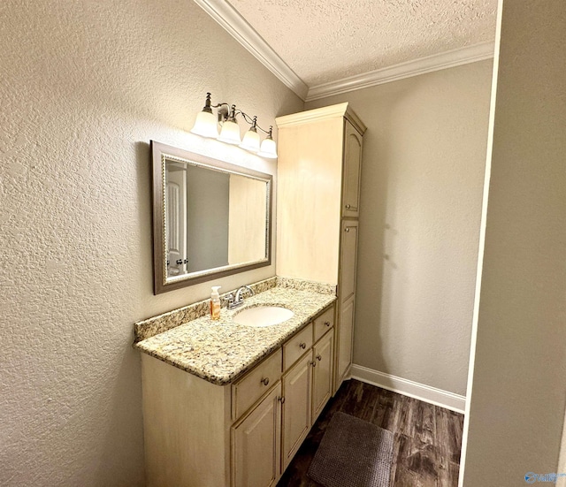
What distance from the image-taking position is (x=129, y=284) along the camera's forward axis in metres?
1.11

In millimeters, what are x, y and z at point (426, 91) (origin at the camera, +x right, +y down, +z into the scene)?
(1061, -1123, 1890)

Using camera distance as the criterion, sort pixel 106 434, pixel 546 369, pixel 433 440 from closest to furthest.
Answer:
pixel 546 369, pixel 106 434, pixel 433 440

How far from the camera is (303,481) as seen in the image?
4.50 ft

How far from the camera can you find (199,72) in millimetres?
1349

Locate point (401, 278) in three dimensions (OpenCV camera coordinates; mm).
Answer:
(957, 285, 2061)

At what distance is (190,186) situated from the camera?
4.46ft

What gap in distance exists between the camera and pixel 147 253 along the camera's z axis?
3.84 ft

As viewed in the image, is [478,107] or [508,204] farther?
[478,107]

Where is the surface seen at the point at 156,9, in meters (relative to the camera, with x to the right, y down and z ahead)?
(-0.56, -1.04, 1.13)

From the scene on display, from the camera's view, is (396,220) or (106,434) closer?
(106,434)

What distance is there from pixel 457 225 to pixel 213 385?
188 cm

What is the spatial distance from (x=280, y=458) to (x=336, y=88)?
2.60m

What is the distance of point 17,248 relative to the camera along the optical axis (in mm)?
806

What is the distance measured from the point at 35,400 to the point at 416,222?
229 cm

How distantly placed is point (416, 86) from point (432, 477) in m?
2.53

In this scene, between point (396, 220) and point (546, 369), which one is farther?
point (396, 220)

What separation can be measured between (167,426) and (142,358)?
1.01 ft

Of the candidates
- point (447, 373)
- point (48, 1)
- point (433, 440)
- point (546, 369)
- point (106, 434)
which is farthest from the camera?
point (447, 373)

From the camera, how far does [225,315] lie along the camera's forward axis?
57.4 inches

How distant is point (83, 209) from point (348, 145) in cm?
163

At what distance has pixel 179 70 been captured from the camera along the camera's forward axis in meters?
1.25

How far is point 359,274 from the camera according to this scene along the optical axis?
2227 millimetres
